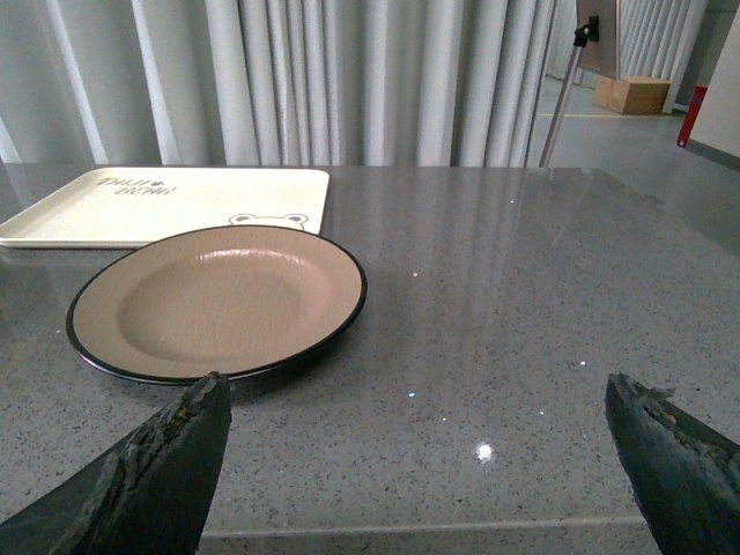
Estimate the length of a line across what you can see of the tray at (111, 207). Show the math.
Real size ~ 38.4 cm
Opposite edges: (28, 208), (323, 208)
Apparent size = 323 - 28 = 295 px
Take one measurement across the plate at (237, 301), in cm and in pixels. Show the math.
Real size ~ 22.0 cm
Opposite edges: (67, 317), (365, 290)
Apparent size = sqrt((365 - 67)**2 + (317 - 290)**2) = 299 px
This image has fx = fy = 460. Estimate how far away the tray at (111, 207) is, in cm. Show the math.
Depth = focal length * real size / apparent size = 460 * 38.4 / 295 = 59.9 cm
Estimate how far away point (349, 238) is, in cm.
55.7
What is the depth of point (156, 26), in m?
0.68
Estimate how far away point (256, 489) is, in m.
0.27
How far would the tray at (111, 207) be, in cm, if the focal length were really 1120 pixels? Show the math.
Depth = focal length * real size / apparent size = 1120 * 38.4 / 295 = 145.8 cm
